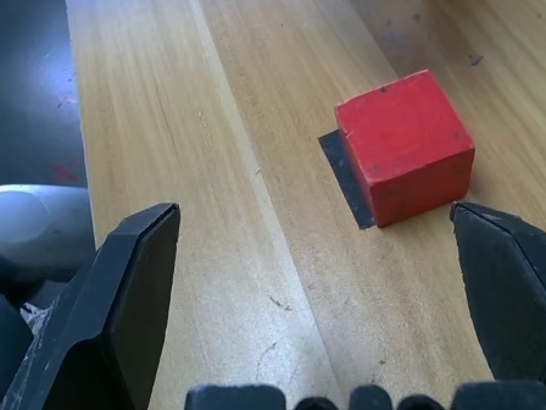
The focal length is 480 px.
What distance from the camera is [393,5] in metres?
0.27

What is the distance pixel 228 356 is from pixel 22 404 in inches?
5.41

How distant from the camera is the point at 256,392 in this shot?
62 millimetres

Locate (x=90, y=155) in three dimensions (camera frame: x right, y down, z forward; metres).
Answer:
(-0.106, -0.029, 0.274)

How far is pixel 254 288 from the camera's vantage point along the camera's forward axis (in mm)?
212

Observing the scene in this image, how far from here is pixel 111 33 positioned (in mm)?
322

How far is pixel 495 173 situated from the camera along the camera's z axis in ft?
0.68

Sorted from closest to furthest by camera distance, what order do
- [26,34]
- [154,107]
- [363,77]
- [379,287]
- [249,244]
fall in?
1. [379,287]
2. [249,244]
3. [363,77]
4. [154,107]
5. [26,34]

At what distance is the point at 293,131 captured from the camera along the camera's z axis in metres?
0.25

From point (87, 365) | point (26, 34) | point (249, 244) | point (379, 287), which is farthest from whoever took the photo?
point (26, 34)

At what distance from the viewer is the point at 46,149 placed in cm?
148.4

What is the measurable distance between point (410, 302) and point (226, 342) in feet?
0.26

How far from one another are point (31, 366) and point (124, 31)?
29.1 cm

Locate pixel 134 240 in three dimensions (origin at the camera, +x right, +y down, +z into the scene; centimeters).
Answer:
(-2.9, 0.8, 10.1)

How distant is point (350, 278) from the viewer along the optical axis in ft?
0.67

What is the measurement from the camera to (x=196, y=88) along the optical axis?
10.99 inches

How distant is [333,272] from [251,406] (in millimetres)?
149

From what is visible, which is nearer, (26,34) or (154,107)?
(154,107)

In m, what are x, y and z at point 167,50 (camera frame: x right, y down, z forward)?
(-0.067, -0.098, 0.301)

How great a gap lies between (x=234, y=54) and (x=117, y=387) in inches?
9.24

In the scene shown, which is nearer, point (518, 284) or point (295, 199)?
point (518, 284)

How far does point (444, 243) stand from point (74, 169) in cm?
139.1

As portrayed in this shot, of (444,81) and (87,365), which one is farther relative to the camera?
(444,81)
